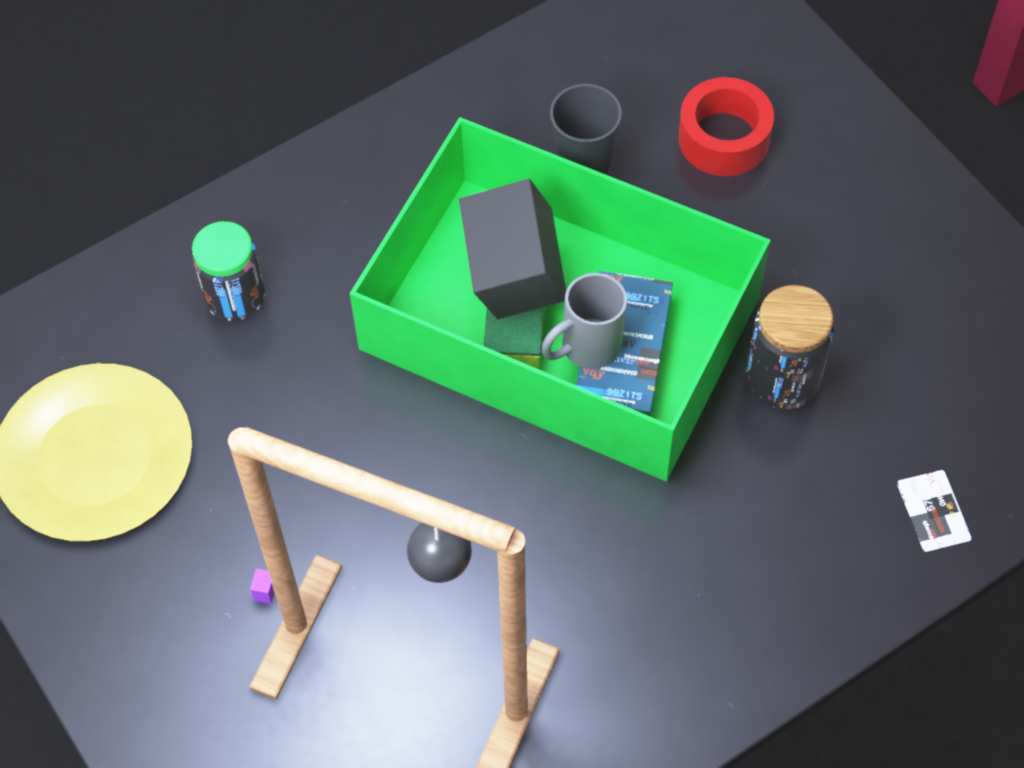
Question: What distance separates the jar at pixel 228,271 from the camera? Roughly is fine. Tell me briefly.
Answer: Estimated at 2.1 meters.

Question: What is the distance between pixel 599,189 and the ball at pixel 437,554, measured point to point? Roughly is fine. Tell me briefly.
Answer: ~0.7 meters

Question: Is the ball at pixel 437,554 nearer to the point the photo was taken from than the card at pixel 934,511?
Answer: Yep.

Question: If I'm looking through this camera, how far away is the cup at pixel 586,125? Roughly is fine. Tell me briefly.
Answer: Close to 2.3 meters.

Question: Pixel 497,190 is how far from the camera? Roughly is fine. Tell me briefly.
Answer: Close to 2.1 meters.

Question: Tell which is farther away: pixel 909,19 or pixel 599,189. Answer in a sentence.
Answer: Pixel 909,19 is deeper.

